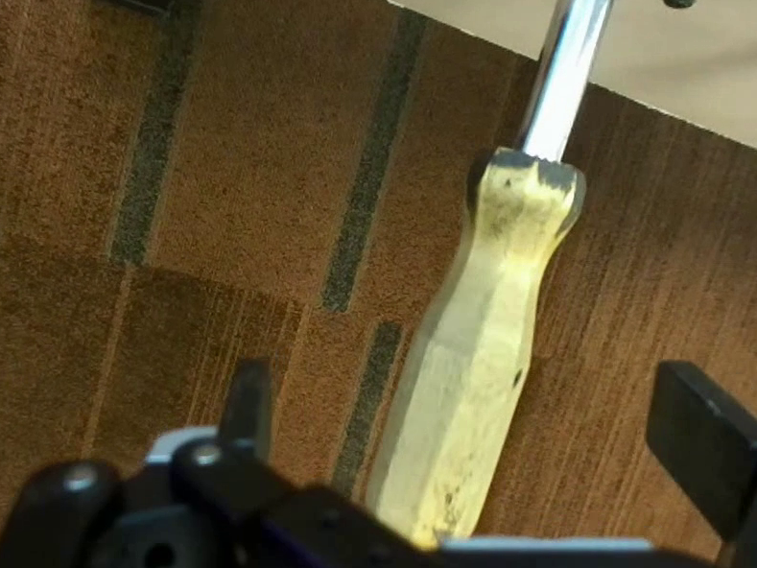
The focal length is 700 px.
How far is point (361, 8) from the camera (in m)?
1.02
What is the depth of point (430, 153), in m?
1.11
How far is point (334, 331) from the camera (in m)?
1.13
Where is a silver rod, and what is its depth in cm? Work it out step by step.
Location: (577, 50)
Endpoints: (544, 47), (592, 62)
Size in pixels = √((592 - 544)² + (62 - 47)²) = 50 px
Actual size ≈ 1.5 cm
Depth = focal length · actual size / size in pixels = 700 · 1.5 / 50 = 21.0 cm
